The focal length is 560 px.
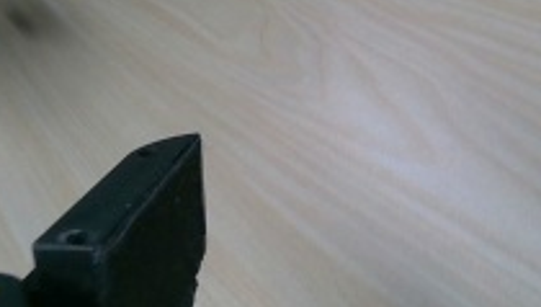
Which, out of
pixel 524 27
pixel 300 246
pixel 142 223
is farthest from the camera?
pixel 524 27

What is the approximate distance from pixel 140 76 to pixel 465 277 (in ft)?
0.602

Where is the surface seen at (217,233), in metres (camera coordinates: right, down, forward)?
(-0.018, 0.029, 0.212)

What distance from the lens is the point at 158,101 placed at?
0.874 feet

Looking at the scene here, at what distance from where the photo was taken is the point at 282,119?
0.233 metres

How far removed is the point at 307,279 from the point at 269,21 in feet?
0.446

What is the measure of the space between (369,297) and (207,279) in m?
0.058

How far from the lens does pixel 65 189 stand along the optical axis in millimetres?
254

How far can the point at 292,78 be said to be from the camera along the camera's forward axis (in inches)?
9.63

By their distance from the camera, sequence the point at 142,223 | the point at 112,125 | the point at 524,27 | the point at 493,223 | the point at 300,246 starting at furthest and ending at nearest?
the point at 112,125, the point at 524,27, the point at 300,246, the point at 493,223, the point at 142,223

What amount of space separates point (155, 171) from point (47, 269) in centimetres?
2.1

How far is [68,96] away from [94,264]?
0.242m

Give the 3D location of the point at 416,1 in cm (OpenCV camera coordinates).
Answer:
(6.6, -6.9, 24.5)

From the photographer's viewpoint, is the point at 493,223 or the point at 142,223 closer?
the point at 142,223

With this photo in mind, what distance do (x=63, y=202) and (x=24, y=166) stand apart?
0.121ft

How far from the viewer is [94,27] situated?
0.323 metres

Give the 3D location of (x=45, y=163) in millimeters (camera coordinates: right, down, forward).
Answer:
(-100, 4, 268)

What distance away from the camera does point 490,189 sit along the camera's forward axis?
18.2 cm

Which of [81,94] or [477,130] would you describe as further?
[81,94]

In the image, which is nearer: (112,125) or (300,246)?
(300,246)

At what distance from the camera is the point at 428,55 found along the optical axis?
0.736 ft

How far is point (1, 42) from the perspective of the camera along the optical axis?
346 mm

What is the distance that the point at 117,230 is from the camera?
2.77 inches
